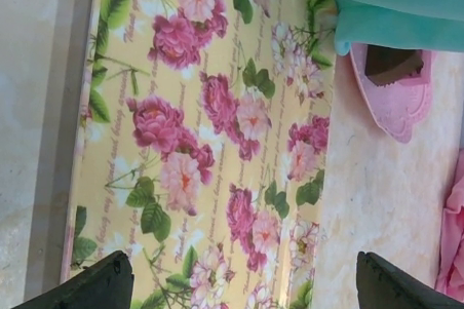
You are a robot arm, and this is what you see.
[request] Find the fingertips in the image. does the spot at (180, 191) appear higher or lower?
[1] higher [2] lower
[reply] [1] higher
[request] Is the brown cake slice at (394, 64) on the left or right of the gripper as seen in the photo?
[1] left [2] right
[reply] [2] right
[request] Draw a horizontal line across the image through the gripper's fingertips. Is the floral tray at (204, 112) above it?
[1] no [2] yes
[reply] [2] yes
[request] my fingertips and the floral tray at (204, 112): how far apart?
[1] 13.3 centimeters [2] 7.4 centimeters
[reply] [1] 13.3 centimeters
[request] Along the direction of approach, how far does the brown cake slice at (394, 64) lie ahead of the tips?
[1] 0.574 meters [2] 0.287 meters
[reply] [2] 0.287 meters
